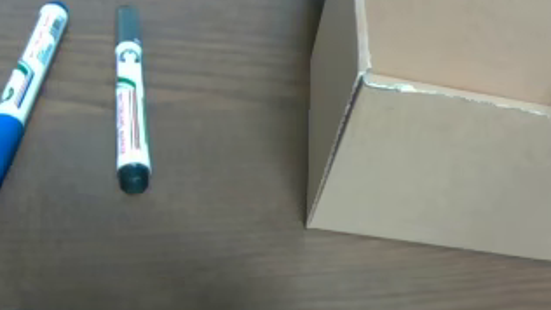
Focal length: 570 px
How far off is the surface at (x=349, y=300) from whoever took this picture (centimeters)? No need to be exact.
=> 26
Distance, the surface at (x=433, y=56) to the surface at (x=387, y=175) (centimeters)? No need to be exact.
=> 14
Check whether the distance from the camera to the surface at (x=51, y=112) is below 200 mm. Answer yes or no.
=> no
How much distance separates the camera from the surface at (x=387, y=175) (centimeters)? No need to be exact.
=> 24
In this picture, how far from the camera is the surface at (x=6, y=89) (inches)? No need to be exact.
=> 11
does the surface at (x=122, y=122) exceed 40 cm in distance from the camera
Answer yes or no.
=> no
